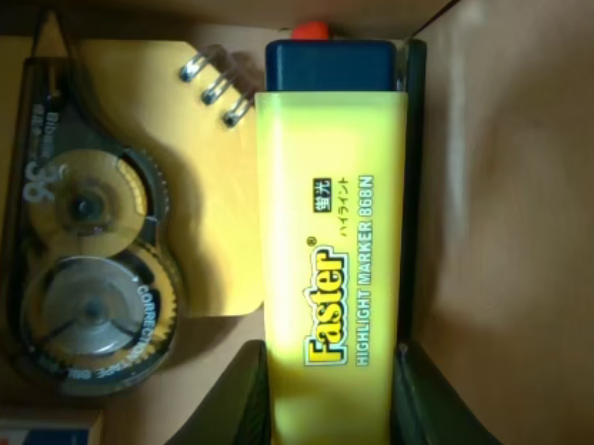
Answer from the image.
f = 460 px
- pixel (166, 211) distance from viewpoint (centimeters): 12.9
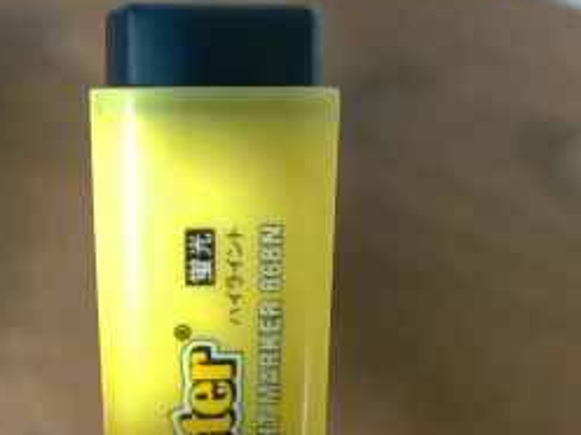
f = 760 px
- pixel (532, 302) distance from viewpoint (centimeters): 32.9
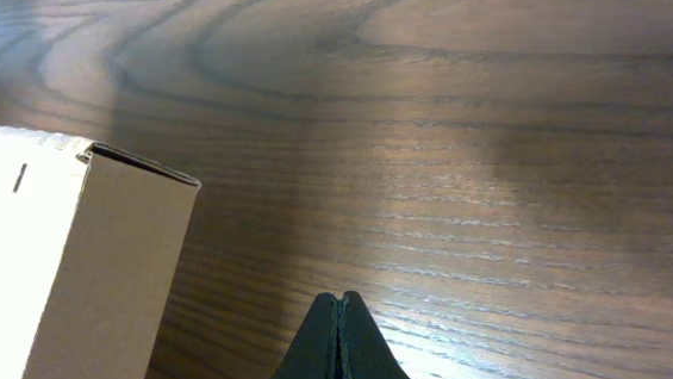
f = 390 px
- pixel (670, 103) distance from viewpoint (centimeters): 13.8
